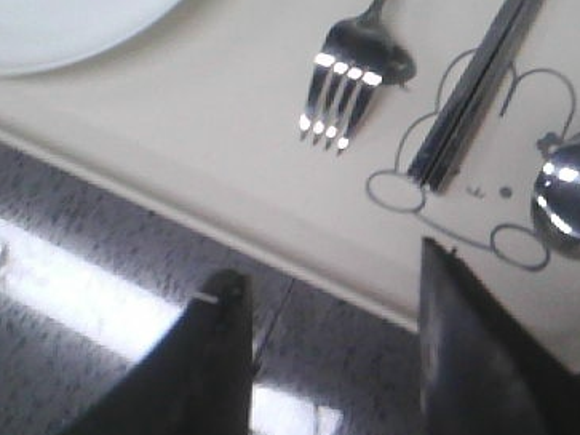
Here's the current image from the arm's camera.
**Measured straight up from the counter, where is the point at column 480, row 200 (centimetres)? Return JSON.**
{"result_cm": 0.0}

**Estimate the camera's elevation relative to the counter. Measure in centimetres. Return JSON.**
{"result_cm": 28.3}

